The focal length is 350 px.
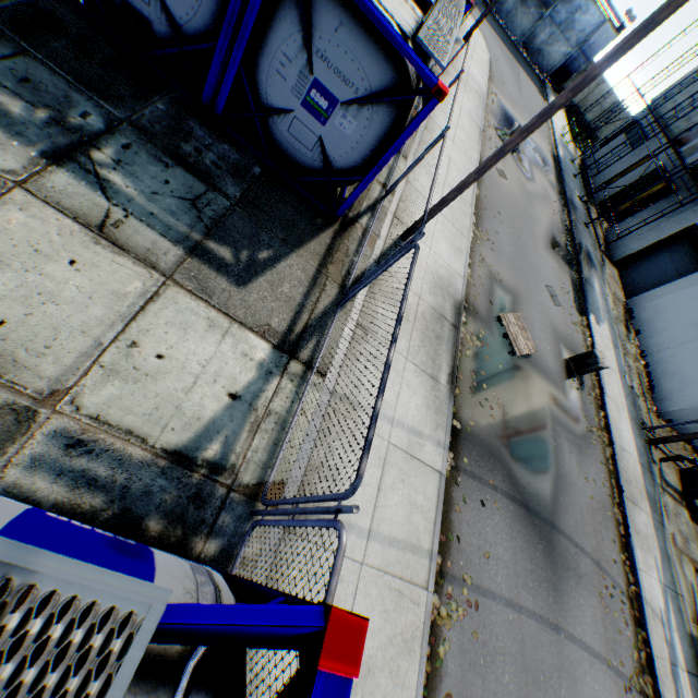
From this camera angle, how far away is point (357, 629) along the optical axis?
1.61 meters

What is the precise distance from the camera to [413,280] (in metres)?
8.32

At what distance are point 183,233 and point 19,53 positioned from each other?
3116 millimetres

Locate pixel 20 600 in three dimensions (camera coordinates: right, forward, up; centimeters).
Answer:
(-103, 110, -79)

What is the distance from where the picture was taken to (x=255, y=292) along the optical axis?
5.60 meters

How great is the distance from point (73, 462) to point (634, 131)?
3847 centimetres

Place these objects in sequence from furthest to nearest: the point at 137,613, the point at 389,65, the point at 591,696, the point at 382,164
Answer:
the point at 591,696 > the point at 382,164 > the point at 389,65 > the point at 137,613

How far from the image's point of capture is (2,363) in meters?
3.53

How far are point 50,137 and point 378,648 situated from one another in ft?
26.5

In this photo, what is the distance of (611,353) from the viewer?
15000mm

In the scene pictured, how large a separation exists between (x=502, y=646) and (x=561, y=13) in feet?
148

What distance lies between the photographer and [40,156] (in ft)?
14.6

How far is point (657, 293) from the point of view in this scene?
59.9ft

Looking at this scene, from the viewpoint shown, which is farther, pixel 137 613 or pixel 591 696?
pixel 591 696

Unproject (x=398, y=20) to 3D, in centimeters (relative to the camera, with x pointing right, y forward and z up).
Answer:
(76, 534, 503)

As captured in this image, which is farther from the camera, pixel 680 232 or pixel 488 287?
pixel 680 232

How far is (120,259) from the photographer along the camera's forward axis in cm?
457

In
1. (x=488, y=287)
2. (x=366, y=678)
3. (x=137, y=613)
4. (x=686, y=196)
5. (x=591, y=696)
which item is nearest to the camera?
(x=137, y=613)

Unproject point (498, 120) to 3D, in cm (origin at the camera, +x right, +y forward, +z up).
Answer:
(816, 1900, 1244)

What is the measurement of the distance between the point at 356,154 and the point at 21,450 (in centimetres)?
635

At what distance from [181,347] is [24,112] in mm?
3648

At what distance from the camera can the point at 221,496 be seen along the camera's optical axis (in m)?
4.24

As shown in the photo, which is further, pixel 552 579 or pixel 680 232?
pixel 680 232
